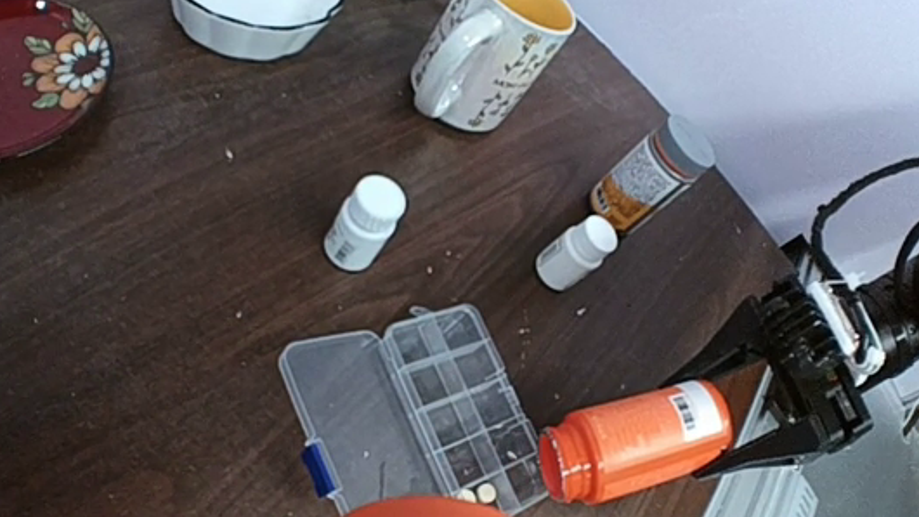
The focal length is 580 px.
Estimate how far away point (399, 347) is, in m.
0.332
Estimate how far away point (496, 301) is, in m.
0.396
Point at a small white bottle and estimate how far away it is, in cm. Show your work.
Position in the image: (366, 219)
Edge pixels: (342, 207), (388, 239)
Size in the image = sqrt((388 - 342)^2 + (239 - 207)^2) = 56 px
Physical size: about 3.1 cm
Distance from the camera = focal length * physical size / size in the image = 580 * 3.1 / 56 = 32.1 cm
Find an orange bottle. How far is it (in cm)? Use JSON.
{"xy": [618, 448], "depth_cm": 27.8}
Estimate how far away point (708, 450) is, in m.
0.284
